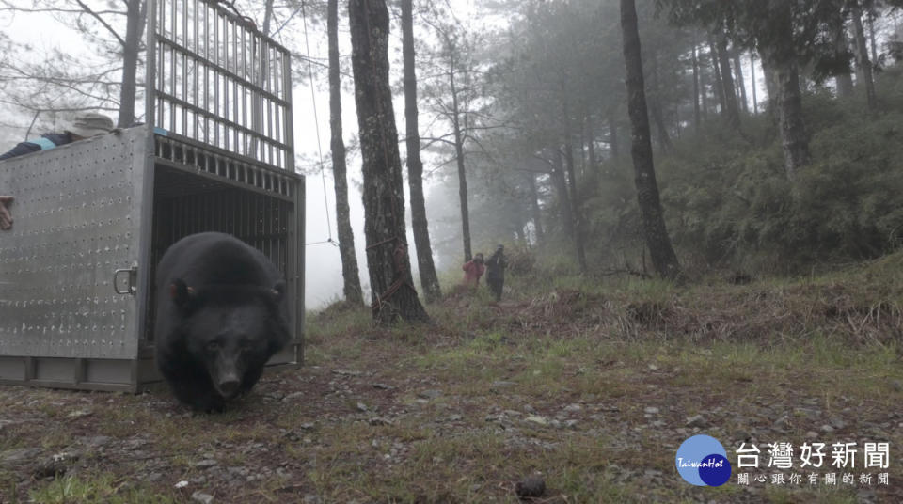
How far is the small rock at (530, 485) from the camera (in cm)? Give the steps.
Edge pixels: (515, 487), (546, 487)
Physical span ≈ 12.7 cm
Apparent span = 546 - 515 = 31 px
Focal length ≈ 540 px
Depth = focal length × physical span / apparent span = 540 × 12.7 / 31 = 221.2 cm
